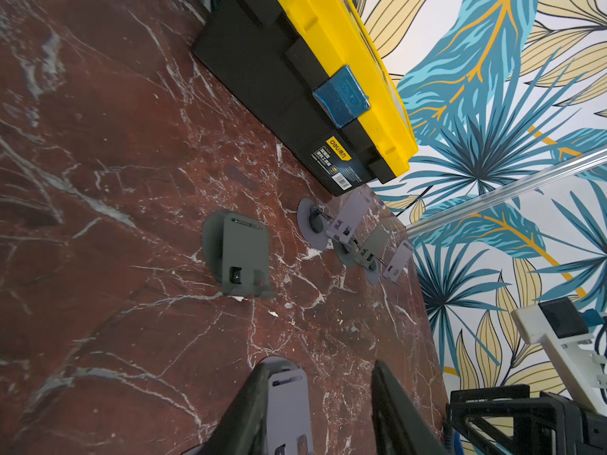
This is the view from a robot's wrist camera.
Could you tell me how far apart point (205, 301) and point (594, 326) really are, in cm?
Approximately 36.6 cm

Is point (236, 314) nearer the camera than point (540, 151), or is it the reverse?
Point (236, 314)

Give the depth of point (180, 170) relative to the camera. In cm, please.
Approximately 26.9 cm

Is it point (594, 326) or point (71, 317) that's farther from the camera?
Point (594, 326)

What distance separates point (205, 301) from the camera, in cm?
Approximately 24.2 cm

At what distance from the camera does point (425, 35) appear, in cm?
Approximately 46.0 cm

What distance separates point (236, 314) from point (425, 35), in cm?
Approximately 54.7 cm

